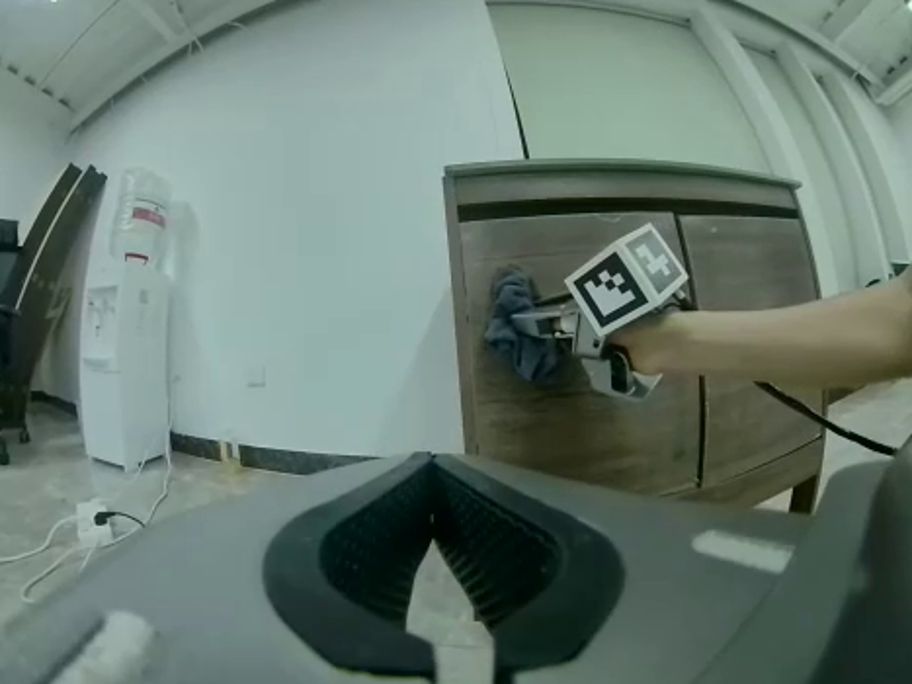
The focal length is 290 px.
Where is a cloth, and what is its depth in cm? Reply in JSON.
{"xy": [536, 358], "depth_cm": 34.8}
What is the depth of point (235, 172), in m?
1.119
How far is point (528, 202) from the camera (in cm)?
41.0
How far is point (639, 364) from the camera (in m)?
0.249
